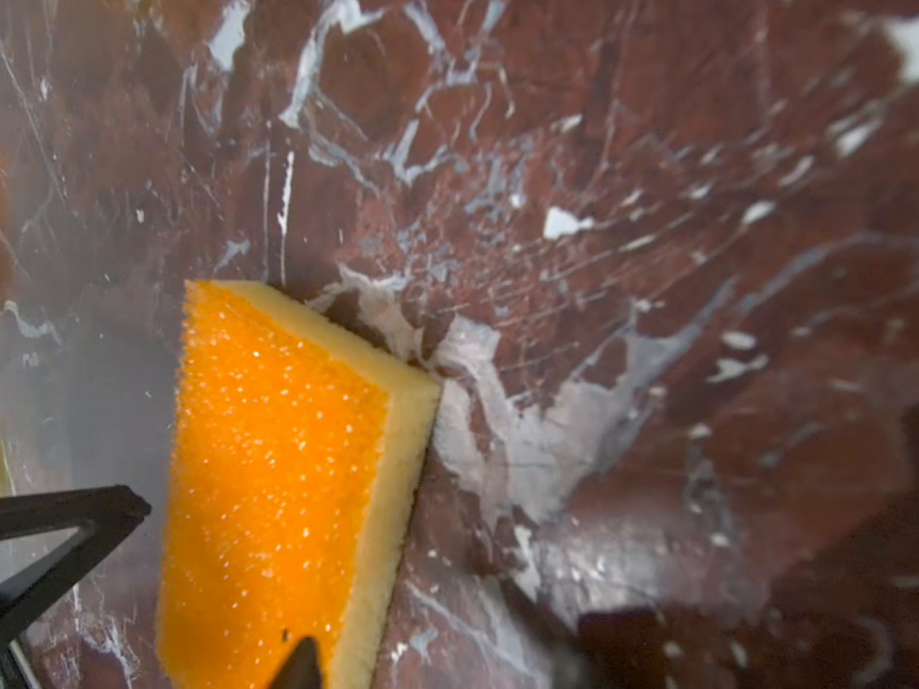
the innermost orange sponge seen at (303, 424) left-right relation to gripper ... left
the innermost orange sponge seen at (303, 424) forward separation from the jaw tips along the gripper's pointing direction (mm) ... 32
